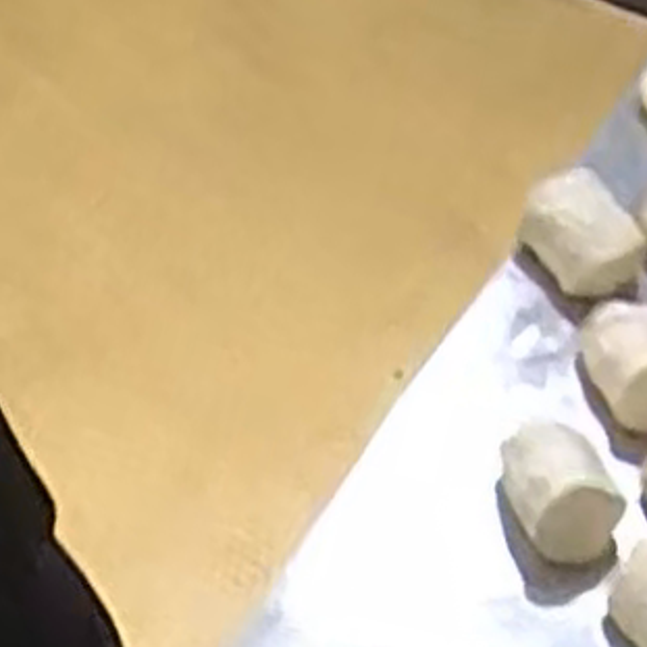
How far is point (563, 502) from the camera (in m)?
0.732
